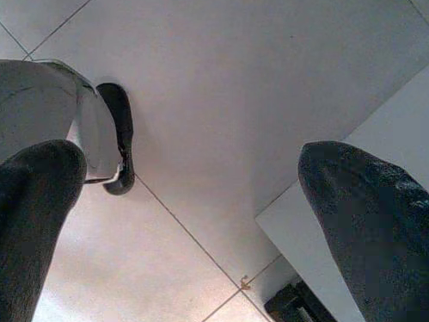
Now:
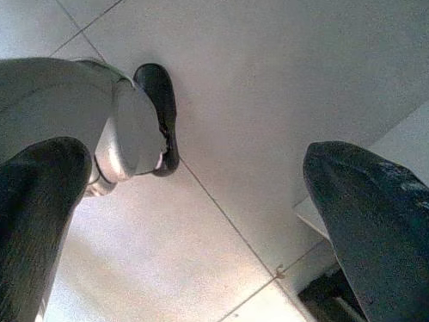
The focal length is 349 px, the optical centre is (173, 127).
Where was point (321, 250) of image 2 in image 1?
[284, 261]
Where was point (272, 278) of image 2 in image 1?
[237, 290]
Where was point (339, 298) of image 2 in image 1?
[301, 308]
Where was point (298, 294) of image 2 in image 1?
[264, 305]
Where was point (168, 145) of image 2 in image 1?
[125, 164]
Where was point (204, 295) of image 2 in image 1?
[170, 310]
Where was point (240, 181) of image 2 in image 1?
[199, 194]
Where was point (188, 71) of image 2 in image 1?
[139, 87]
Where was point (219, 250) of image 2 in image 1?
[182, 264]
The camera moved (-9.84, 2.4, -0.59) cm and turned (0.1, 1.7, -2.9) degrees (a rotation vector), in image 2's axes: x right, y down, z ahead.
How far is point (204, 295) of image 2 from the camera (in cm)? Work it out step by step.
Match in image 1: (170, 310)
Lens distortion: small
With the camera's turn undone = (170, 310) rotated by (-0.1, -1.7, 2.9) degrees = (150, 310)
Disparity in x = 150 − 204 = -54 px
Pixels from centre = 150 − 173 = -23 px
Depth = (focal length × move right − pixels from centre × move ahead) ÷ disparity = (349 × (-9.84) − (-23) × (-0.59)) ÷ (-54) = (-3434.16 − 13.57) ÷ (-54) = -3447.73 ÷ (-54) = 63.8 cm
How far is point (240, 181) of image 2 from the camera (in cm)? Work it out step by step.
Match in image 1: (199, 194)
Lens distortion: small
With the camera's turn undone = (199, 194) rotated by (-0.1, -1.7, 2.9) degrees = (185, 195)
Disparity in x = 185 − 240 = -55 px
Pixels from centre = 185 − 173 = 12 px
Depth = (focal length × move right − pixels from centre × move ahead) ÷ disparity = (349 × (-9.84) − 12 × (-0.59)) ÷ (-55) = (-3434.16 − (-7.08)) ÷ (-55) = -3427.08 ÷ (-55) = 62.3 cm
